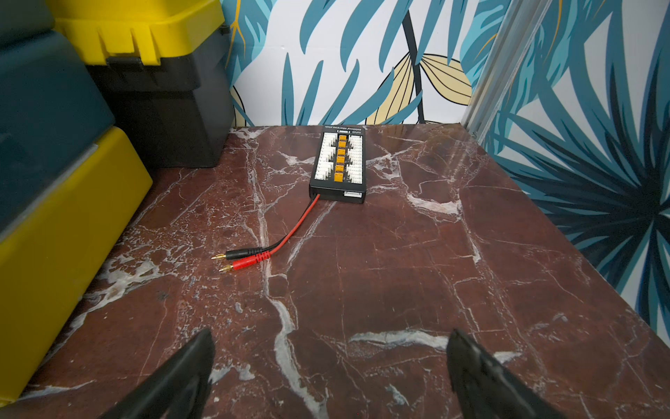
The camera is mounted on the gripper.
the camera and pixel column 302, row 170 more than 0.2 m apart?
Yes.
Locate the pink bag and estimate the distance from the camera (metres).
I can't spot any pink bag.
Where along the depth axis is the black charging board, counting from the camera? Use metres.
Around 0.305 m.
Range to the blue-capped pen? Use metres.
I don't see any blue-capped pen in this image.
